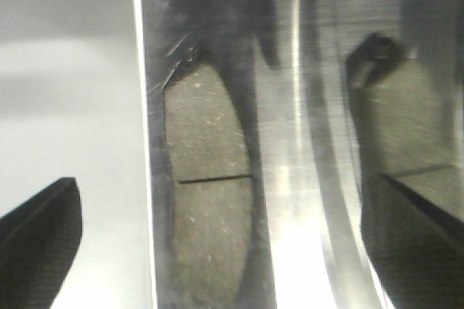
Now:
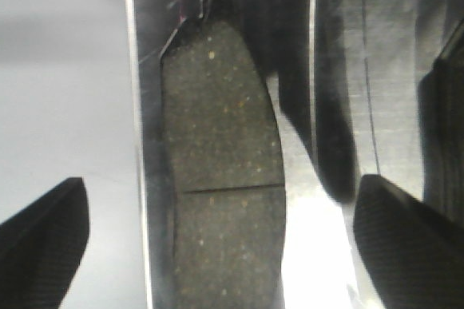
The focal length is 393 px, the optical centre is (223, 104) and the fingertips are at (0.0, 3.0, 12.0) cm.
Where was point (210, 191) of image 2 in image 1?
[198, 180]
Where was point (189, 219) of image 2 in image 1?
[183, 202]
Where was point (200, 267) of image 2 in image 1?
[192, 238]
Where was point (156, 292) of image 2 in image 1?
[158, 266]
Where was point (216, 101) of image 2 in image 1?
[201, 116]
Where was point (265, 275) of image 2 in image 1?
[239, 244]
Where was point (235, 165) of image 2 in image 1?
[215, 161]
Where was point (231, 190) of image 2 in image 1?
[213, 180]
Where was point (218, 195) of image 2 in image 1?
[204, 183]
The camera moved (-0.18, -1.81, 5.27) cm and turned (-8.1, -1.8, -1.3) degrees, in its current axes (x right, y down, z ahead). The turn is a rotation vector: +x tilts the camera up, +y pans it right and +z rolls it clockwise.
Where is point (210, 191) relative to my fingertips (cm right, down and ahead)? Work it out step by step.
Match in image 1: (198, 180)
Lens distortion: small
Corrected for the turn = (198, 180) rotated by (8.1, 1.8, 1.3) degrees = (210, 123)
Disparity in y = 123 - 191 = -68 px
Pixels from centre = 123 - 104 = 19 px
Depth = (focal length * move down - pixels from centre * move ahead) / disparity = (393 * (-1.81) - 19 * 5.27) / (-68) = (-711.33 - 100.13) / (-68) = -811.46 / (-68) = 11.9 cm
Right of the camera = (x - centre x) * depth / focal length = (210 - 223) * 11.9 / 393 = -0.4 cm
Down from the camera = (y - centre y) * depth / focal length = (191 - 104) * 11.9 / 393 = 2.6 cm
From the fingertips = (right, down, depth) - fingertips = (-0.4, 2.6, 11.9) - (0.0, 3.0, 12.0) = (-0.4, -0.4, -0.1) cm
Is that point where the fingertips would close? yes
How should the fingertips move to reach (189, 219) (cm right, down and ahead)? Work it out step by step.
Match in image 1: (183, 202)
Lens distortion: small
Corrected for the turn = (183, 202) rotated by (8.1, 1.8, 1.3) degrees = (195, 144)
Disparity in y = 144 - 219 = -75 px
Pixels from centre = 144 - 104 = 40 px
Depth = (focal length * move down - pixels from centre * move ahead) / disparity = (393 * (-1.81) - 40 * 5.27) / (-75) = (-711.33 - 210.8) / (-75) = -922.13 / (-75) = 12.3 cm
Right of the camera = (x - centre x) * depth / focal length = (189 - 223) * 12.3 / 393 = -1.1 cm
Down from the camera = (y - centre y) * depth / focal length = (219 - 104) * 12.3 / 393 = 3.6 cm
From the fingertips = (right, down, depth) - fingertips = (-1.1, 3.6, 12.3) - (0.0, 3.0, 12.0) = (-1.1, 0.6, 0.3) cm
Is that point where the fingertips would close? yes
